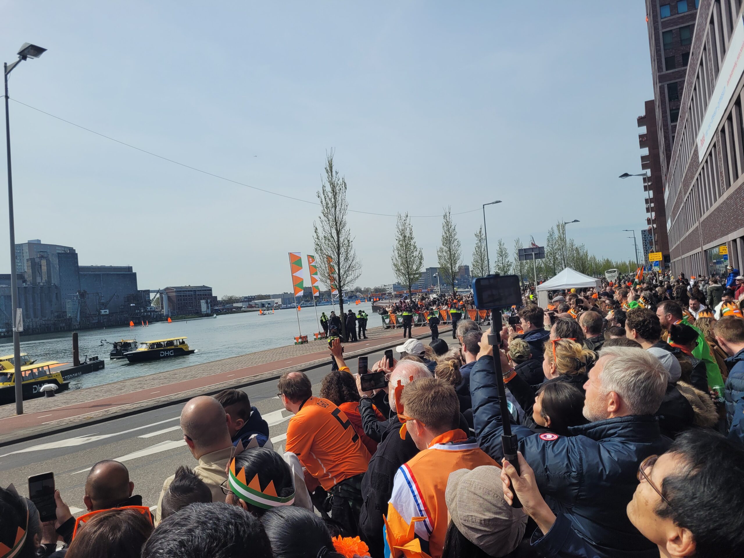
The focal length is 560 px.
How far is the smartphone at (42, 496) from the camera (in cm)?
180.0
